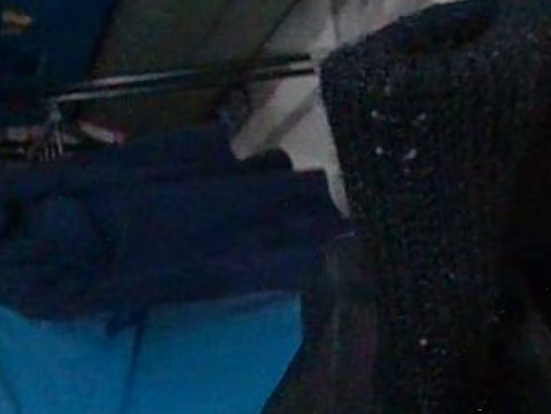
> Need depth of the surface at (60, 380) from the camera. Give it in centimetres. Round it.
69 cm
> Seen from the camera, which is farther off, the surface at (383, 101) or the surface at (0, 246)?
the surface at (0, 246)
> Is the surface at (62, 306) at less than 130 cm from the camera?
yes
